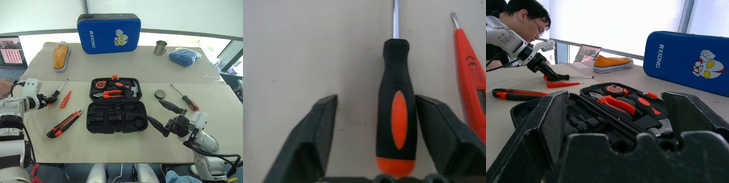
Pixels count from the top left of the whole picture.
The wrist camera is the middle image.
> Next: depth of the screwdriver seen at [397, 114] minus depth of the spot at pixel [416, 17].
-4.0cm
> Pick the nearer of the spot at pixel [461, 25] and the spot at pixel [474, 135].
the spot at pixel [474, 135]
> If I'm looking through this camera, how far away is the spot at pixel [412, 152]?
8.3cm
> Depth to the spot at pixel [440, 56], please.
11.6cm
